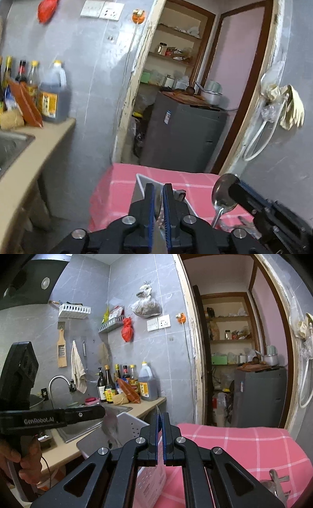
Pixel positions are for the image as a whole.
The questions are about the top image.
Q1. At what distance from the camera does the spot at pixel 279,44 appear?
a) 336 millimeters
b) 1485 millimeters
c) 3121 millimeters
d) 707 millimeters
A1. d) 707 millimeters

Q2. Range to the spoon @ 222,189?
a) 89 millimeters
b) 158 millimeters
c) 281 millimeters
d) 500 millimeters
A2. b) 158 millimeters

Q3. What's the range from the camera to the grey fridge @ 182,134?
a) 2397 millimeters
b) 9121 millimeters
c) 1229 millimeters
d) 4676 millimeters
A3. c) 1229 millimeters

